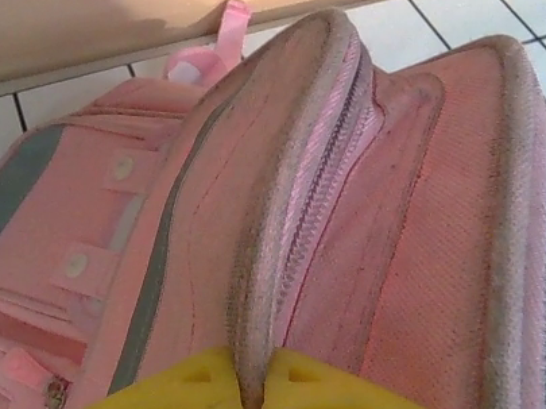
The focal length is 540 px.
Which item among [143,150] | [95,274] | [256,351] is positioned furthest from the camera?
[143,150]

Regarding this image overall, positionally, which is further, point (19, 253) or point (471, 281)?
point (19, 253)

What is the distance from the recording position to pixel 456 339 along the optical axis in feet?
0.321

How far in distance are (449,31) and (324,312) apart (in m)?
0.499

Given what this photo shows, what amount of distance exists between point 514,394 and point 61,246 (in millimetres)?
279

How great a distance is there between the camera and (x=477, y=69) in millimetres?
129

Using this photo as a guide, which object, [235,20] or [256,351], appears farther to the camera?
[235,20]

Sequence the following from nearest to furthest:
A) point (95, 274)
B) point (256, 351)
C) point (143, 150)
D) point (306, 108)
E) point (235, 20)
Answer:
1. point (256, 351)
2. point (306, 108)
3. point (95, 274)
4. point (143, 150)
5. point (235, 20)

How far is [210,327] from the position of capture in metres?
0.107

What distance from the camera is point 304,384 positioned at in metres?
0.077

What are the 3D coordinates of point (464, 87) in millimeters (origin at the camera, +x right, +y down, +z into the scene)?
(45, -28, 129)

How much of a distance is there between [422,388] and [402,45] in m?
0.475

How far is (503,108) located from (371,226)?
0.038m

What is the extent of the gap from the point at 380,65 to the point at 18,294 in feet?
1.217

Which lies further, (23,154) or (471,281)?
(23,154)

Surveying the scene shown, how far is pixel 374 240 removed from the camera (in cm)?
11.9

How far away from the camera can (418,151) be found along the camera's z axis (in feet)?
0.410

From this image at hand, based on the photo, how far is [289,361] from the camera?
0.271 ft

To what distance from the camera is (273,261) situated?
8.8cm

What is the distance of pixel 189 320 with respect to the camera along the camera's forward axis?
117 mm

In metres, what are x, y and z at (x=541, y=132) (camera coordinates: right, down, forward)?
(0.053, -0.014, 0.109)

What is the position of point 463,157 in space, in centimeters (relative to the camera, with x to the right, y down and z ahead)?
(4.0, -1.0, 11.7)

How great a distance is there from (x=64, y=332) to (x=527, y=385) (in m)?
0.265
